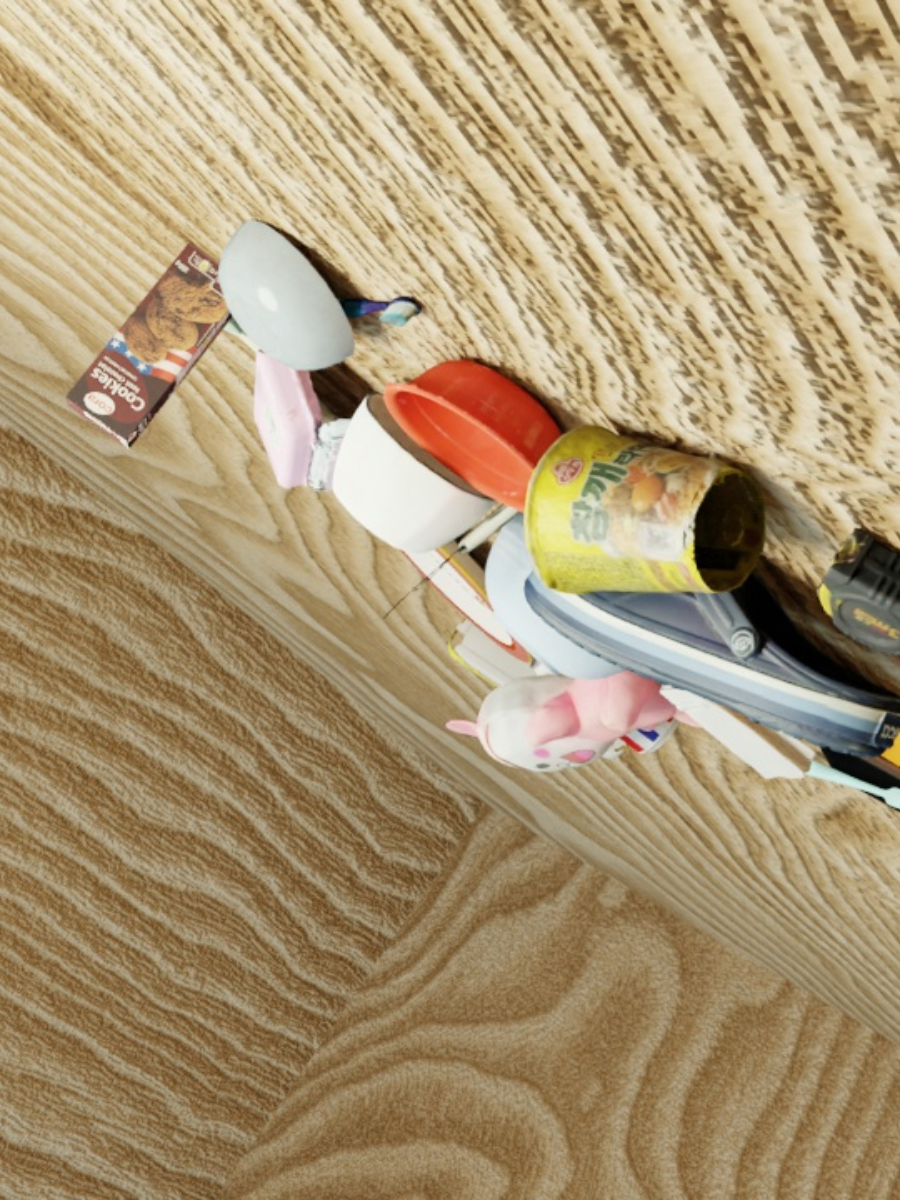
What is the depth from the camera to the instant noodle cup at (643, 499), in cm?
85.0
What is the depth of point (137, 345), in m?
1.070
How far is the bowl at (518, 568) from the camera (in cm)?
113.9
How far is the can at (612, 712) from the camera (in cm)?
136.1
